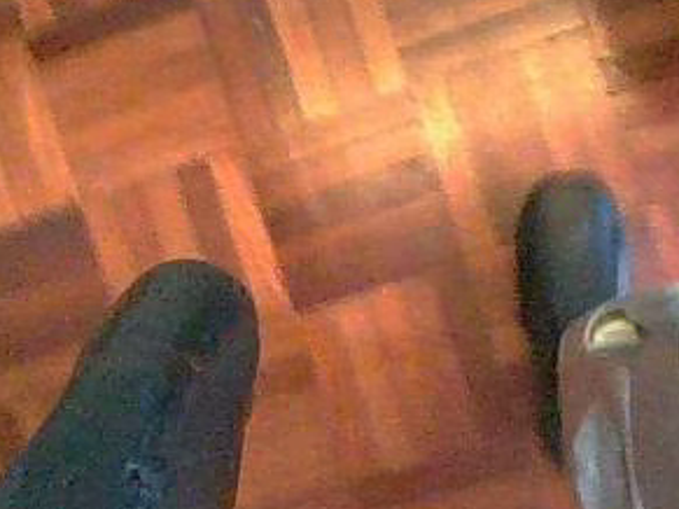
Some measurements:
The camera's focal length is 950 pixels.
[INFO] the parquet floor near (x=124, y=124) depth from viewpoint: 66.5 cm
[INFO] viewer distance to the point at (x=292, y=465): 66.3 cm
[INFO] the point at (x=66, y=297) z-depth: 68.2 cm
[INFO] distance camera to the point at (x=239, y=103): 65.0 cm
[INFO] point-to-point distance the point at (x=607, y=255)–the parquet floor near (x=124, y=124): 34.0 cm
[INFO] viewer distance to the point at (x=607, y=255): 58.8 cm
